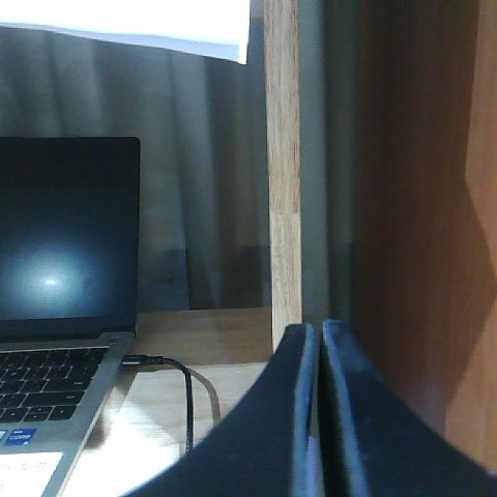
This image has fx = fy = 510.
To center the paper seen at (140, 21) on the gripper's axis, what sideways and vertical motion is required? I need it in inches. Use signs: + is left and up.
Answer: [+2.6, +3.0]
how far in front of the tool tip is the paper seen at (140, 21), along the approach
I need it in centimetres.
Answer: 11.4
